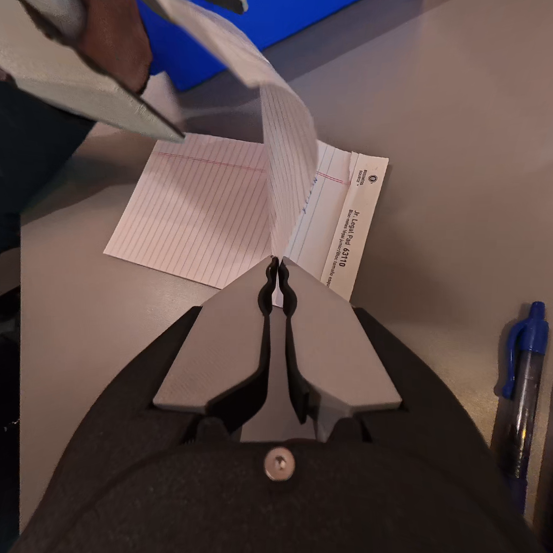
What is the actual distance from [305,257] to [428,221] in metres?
0.086

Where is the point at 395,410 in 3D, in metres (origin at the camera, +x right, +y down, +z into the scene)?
(0.029, 0.033, 0.063)

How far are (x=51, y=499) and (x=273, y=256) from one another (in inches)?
4.26

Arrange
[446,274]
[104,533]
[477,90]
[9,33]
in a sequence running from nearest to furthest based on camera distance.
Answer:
1. [104,533]
2. [9,33]
3. [446,274]
4. [477,90]

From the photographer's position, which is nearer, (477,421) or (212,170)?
(477,421)

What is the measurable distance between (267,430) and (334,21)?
35.8 cm

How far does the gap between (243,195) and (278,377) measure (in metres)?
0.142

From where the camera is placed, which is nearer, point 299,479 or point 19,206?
point 299,479

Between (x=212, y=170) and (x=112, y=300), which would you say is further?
(x=212, y=170)

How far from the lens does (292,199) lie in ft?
0.474

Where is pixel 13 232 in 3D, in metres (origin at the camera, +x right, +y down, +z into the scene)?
(-0.266, -0.044, 0.269)

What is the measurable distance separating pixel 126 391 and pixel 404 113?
0.252 m

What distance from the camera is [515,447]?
0.407 feet

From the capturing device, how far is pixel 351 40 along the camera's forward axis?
24.6 cm

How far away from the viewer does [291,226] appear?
0.150 m

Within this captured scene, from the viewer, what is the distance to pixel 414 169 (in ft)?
0.628

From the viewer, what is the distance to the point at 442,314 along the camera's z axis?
157 mm

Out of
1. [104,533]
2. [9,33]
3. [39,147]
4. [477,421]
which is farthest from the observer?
[39,147]

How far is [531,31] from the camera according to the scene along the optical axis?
207mm

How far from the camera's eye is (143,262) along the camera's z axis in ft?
0.708

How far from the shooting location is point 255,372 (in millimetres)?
71

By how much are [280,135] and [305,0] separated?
0.663 feet

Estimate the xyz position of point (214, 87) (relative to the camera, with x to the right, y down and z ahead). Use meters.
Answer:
(-0.061, -0.186, 0.266)
